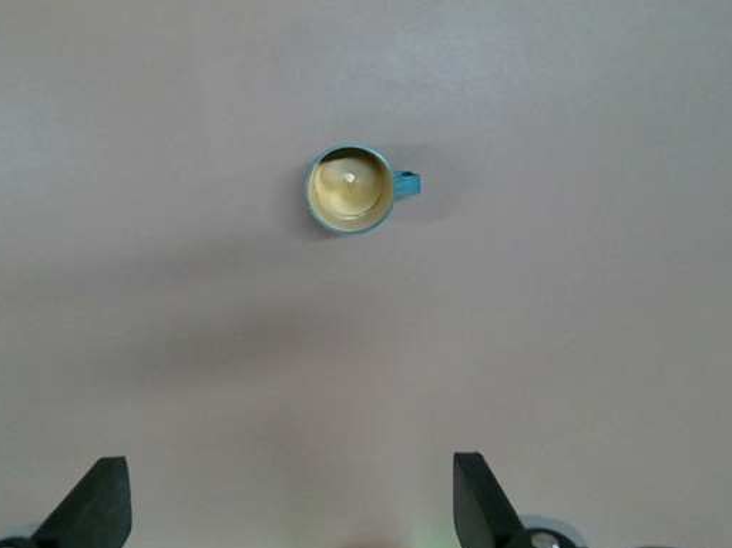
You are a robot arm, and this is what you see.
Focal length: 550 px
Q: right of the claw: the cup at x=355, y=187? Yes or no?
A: Yes
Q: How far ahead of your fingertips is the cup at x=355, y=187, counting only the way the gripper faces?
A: 0.429 metres
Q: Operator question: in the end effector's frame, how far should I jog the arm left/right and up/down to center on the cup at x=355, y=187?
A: 0.043 metres to the right / 0.092 metres up
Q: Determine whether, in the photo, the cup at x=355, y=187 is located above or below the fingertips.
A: Above
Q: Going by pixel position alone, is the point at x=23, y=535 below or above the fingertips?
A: Below
